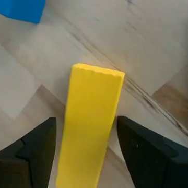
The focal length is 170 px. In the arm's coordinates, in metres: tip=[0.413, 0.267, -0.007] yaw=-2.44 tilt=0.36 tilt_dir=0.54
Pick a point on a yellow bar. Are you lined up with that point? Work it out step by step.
Yellow bar: pixel (92, 120)
Spot straight below the gripper: (89, 123)
Offset right in the image ≈ 0.004 m
Offset up in the image ≈ 0.007 m
Image right, in the arm's axes = (cos(yaw), sin(yaw)) = (cos(-2.44), sin(-2.44)) = (-0.764, -0.645)
Image up, in the arm's axes = (-sin(yaw), cos(yaw)) = (0.645, -0.764)
Move = offset right × image right + offset up × image up = 0.004 × (-0.764, -0.645) + 0.007 × (0.645, -0.764) = (0.001, -0.008) m
Goal = tip + move = (0.413, 0.267) + (0.001, -0.008) = (0.414, 0.259) m
Distance to move = √(0.001² + (-0.008)²) = 0.008 m
Lined up (within 0.02 m)? 0.008 < 0.02, so yes
